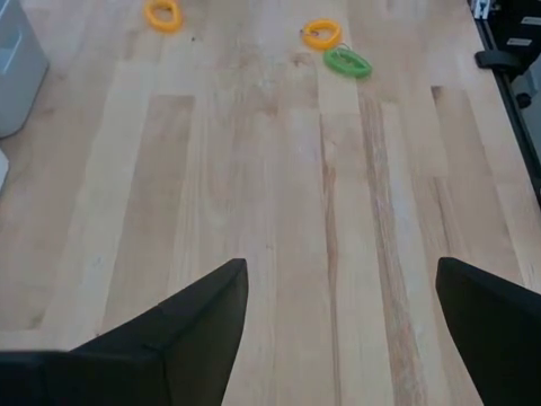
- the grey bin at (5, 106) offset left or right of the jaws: left 0.29 m
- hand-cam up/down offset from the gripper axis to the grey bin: up 0.03 m
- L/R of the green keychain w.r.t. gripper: right
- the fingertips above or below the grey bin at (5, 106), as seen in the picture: below
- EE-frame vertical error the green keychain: up 0.07 m
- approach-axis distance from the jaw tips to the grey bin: 0.25 m
